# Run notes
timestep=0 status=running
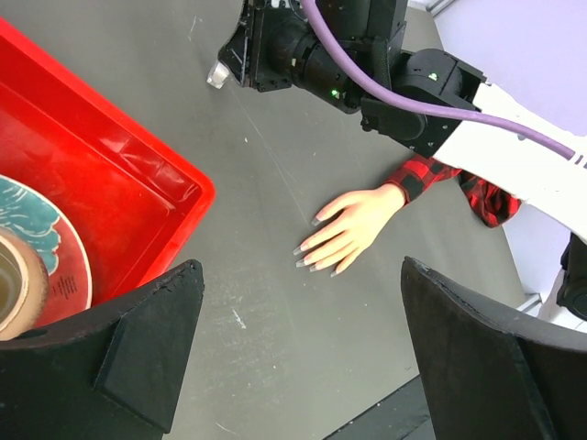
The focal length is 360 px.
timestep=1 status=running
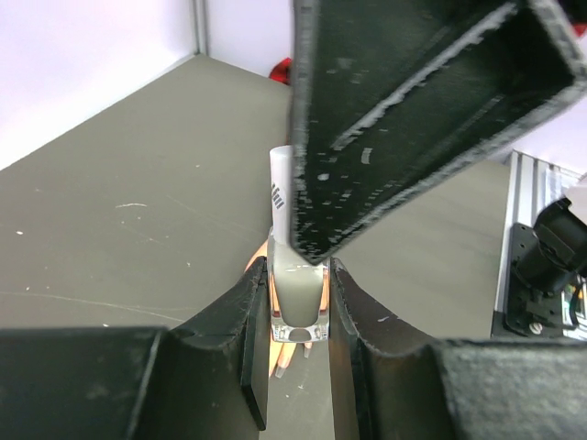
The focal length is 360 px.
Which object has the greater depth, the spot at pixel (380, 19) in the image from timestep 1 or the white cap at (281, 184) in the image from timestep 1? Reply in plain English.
That's the white cap at (281, 184) in the image from timestep 1.
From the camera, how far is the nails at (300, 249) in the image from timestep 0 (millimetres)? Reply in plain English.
Its depth is about 491 millimetres.
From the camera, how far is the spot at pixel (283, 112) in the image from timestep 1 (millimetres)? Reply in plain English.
Approximately 702 millimetres.
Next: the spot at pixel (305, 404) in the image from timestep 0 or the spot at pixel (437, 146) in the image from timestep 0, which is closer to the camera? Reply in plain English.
The spot at pixel (437, 146) in the image from timestep 0 is nearer the lens.
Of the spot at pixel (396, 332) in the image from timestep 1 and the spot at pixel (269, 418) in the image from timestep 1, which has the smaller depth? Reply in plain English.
The spot at pixel (396, 332) in the image from timestep 1 is closest.
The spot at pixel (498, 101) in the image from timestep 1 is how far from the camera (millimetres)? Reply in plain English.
That's 79 millimetres.
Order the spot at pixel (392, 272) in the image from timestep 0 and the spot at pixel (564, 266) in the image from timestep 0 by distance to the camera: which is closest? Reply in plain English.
The spot at pixel (564, 266) in the image from timestep 0 is the nearer one.
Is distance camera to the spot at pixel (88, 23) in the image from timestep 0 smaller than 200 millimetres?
no
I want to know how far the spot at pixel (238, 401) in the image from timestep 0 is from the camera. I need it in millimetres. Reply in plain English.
Estimated at 404 millimetres.
